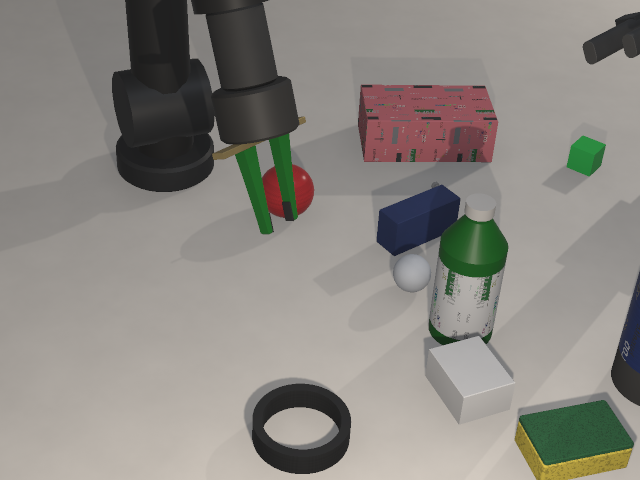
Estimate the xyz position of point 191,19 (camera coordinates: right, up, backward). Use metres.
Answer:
(-0.204, 0.350, -1.742)

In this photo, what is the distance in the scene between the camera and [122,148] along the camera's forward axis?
137.8cm

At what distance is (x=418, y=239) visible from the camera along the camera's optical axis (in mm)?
1296

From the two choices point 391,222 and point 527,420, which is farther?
point 391,222

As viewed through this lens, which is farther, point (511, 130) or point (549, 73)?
point (549, 73)

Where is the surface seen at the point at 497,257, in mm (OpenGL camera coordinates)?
(177, -18, -1098)

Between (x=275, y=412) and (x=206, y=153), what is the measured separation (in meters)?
0.42

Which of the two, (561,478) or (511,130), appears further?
(511,130)

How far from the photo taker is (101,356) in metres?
1.13

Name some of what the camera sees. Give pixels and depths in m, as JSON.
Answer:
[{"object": "bottle", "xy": [468, 274], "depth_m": 1.101}, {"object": "box", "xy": [469, 379], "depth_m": 1.075}]

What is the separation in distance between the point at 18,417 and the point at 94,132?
51.5 cm

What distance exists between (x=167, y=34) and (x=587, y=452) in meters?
0.66

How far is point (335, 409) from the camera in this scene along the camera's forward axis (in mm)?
1064

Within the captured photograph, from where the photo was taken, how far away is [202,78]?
1.33 m

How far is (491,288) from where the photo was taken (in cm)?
111.8

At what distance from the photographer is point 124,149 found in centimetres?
137.6

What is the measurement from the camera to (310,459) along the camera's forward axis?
101.1 centimetres

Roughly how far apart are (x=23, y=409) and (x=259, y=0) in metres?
0.46
